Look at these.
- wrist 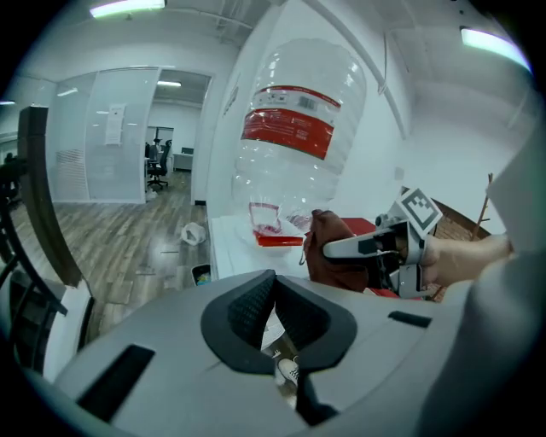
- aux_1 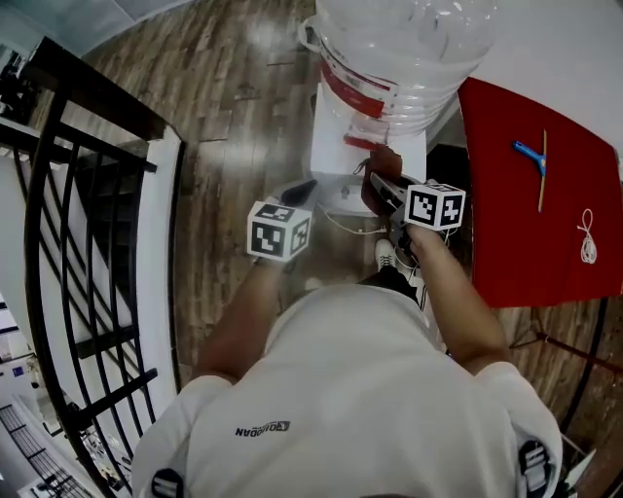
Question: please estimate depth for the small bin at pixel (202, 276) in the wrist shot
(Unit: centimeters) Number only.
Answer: 86.7

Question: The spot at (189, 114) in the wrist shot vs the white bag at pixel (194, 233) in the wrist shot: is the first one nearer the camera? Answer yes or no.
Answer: no

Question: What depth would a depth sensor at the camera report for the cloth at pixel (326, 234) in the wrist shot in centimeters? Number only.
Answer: 20.2

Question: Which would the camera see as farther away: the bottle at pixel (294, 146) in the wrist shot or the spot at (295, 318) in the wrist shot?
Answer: bottle at pixel (294, 146) in the wrist shot

